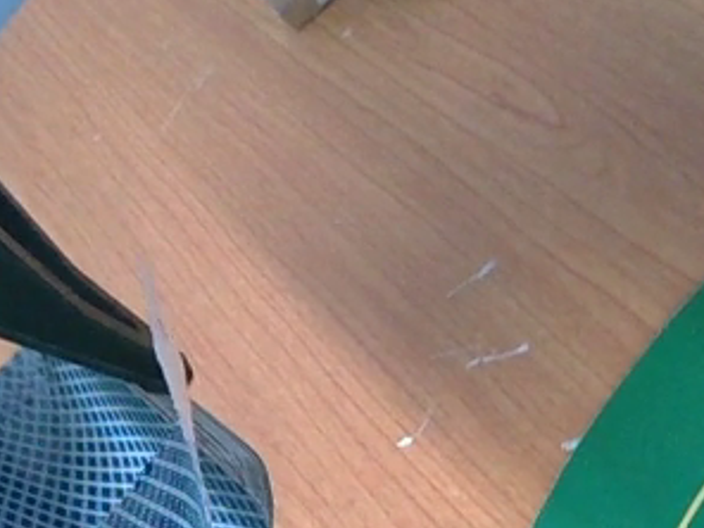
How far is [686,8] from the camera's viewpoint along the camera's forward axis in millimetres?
328

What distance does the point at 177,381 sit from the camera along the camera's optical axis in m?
0.185

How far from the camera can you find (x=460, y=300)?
324 mm

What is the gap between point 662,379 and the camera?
0.922 feet

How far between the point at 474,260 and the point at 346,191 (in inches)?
2.49

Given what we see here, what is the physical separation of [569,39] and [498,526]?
17.0cm

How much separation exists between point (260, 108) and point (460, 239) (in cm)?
11.9

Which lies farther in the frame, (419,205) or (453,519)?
(419,205)

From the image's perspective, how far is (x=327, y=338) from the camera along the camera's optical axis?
0.342 m

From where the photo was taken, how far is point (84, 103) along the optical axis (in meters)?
0.465

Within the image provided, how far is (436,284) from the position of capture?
1.083 ft

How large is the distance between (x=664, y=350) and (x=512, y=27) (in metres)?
0.137

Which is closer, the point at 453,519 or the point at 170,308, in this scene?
the point at 453,519

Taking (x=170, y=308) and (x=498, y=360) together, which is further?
(x=170, y=308)

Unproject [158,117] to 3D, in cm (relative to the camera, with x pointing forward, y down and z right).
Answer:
(43.5, -6.8, -9.1)

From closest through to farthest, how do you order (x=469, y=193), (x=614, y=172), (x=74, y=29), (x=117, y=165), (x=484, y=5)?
(x=614, y=172)
(x=469, y=193)
(x=484, y=5)
(x=117, y=165)
(x=74, y=29)

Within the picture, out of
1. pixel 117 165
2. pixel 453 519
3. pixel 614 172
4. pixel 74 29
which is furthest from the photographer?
pixel 74 29

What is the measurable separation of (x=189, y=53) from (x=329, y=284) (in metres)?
0.154

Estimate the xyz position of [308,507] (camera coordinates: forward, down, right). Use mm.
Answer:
(318, 84, -15)

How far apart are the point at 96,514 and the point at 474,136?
0.211 meters

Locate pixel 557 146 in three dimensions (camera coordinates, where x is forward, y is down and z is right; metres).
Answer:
(0.330, -0.039, 0.067)

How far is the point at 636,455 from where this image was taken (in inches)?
10.84

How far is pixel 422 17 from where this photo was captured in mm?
380
